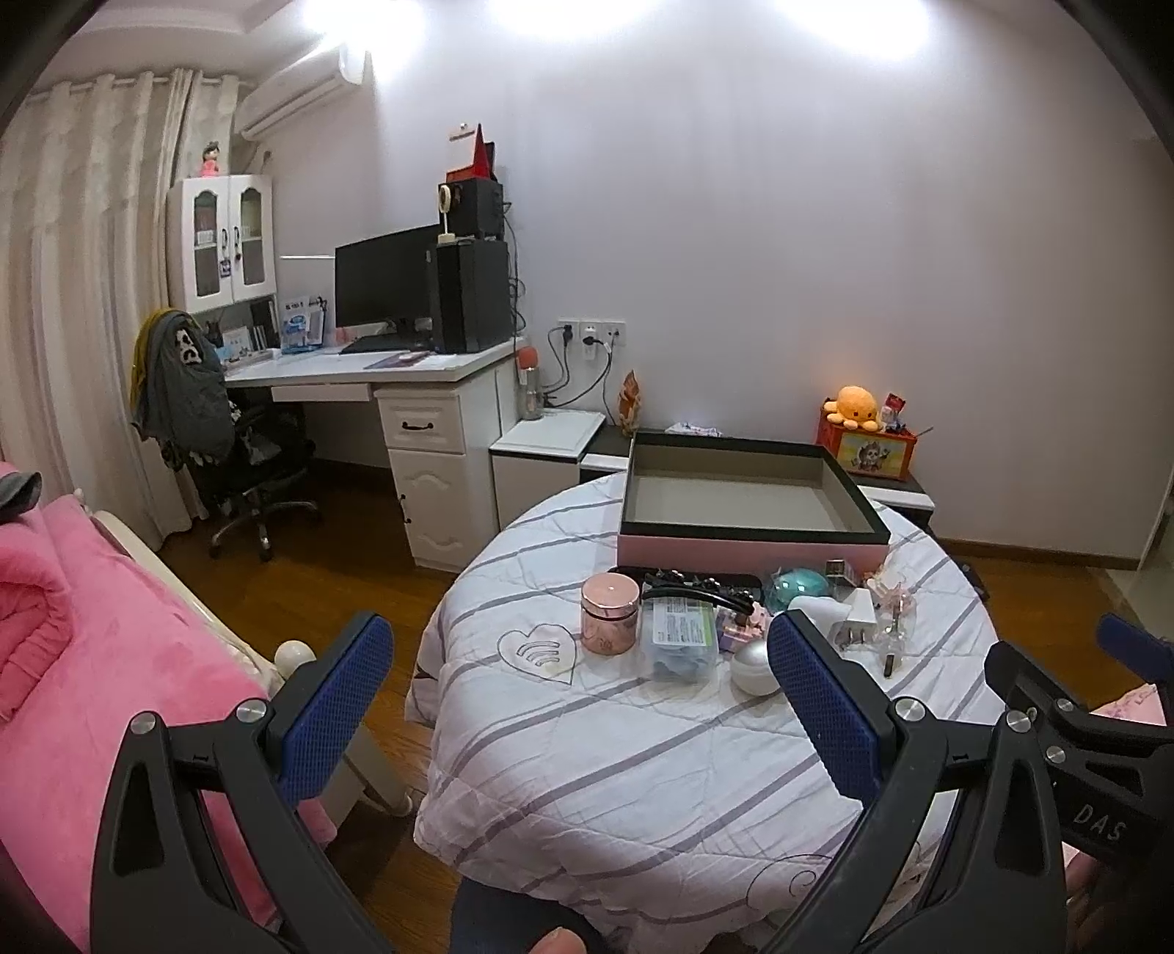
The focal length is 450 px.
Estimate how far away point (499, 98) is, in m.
1.250
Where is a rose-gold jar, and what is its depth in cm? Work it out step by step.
Location: (609, 601)
Opposite edges: (610, 572), (610, 654)
Size in pixels = 654 − 572 = 82 px
Physical size ≈ 6.7 cm
Depth = focal length × physical size ÷ size in pixels = 450 × 6.7 ÷ 82 = 36.8 cm
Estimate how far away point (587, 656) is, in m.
0.342
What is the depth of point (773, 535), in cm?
39.7
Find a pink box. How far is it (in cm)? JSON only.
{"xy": [706, 505], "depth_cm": 54.9}
